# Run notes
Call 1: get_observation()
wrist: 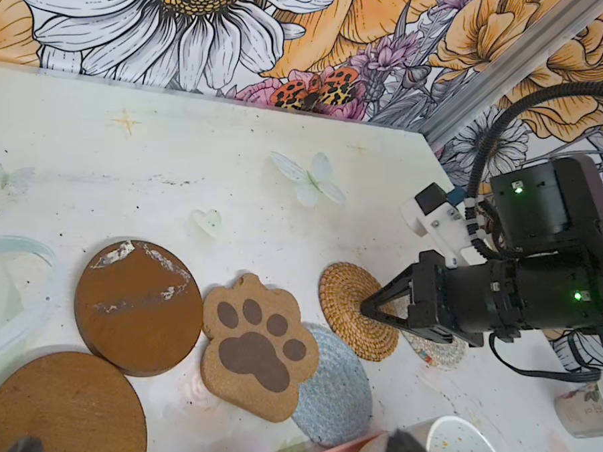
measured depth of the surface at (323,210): 589 mm
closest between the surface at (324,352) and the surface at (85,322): the surface at (85,322)
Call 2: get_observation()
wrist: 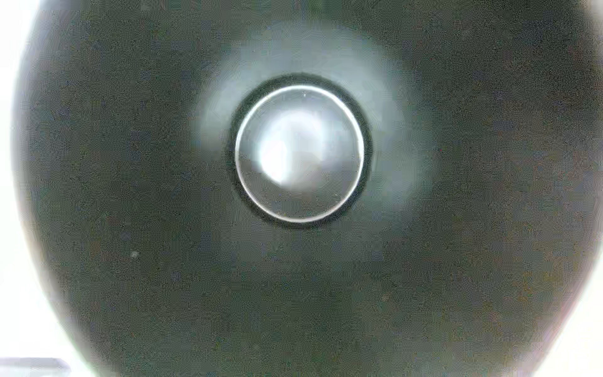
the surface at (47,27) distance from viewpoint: 42 mm
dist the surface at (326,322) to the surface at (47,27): 100 mm
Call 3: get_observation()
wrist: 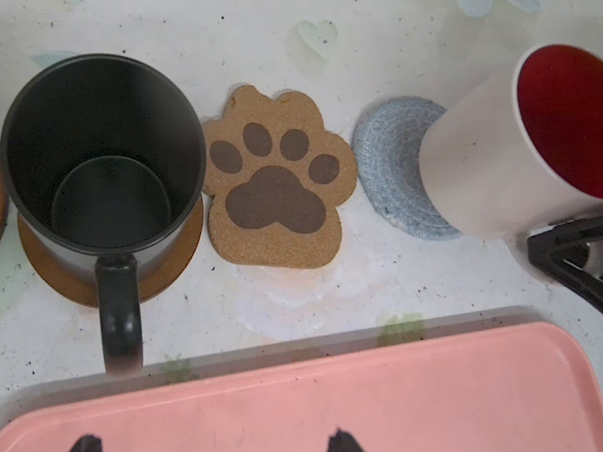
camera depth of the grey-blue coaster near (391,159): 340 mm
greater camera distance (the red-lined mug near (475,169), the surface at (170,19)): the surface at (170,19)
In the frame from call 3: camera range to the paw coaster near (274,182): 301 mm
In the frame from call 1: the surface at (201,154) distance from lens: 508 mm
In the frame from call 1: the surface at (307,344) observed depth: 447 mm
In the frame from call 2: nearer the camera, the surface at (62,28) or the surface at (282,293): the surface at (62,28)
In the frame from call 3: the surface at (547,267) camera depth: 274 mm
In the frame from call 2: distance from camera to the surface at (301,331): 72 mm
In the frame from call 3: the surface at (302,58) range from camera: 344 mm
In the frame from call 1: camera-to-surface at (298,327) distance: 452 mm
